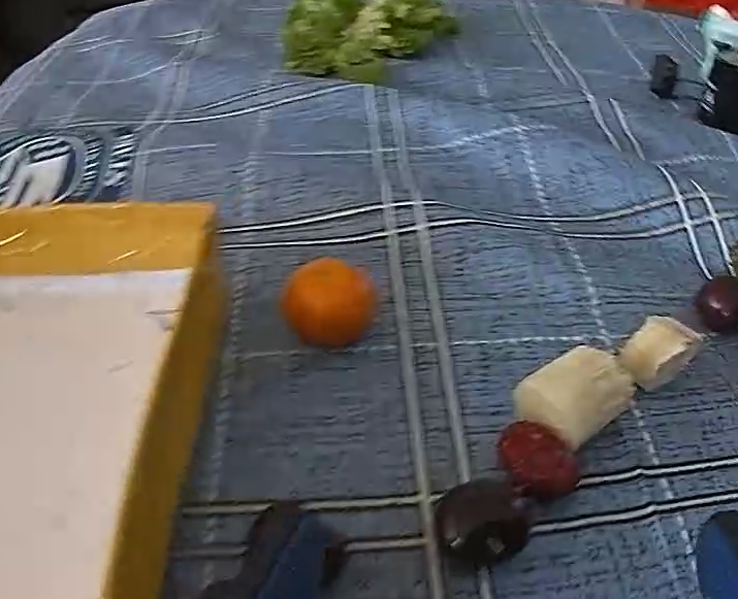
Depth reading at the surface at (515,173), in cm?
33.7 cm
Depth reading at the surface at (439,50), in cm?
49.6 cm
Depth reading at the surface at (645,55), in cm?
50.5 cm
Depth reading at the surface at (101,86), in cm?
45.8 cm
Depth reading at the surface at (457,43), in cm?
50.8 cm
